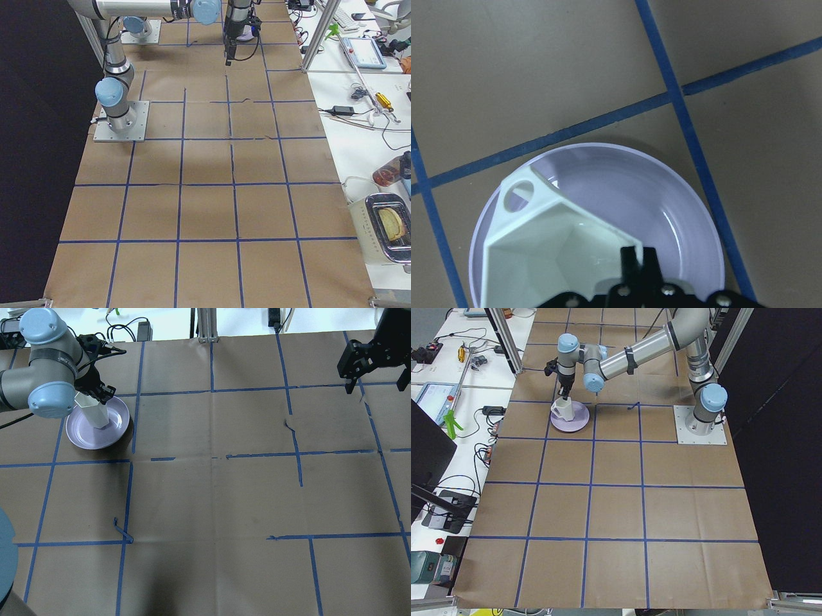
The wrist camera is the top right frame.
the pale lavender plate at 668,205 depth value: 9 inches
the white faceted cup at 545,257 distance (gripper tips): 3 inches
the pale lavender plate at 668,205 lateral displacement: right 1 inch
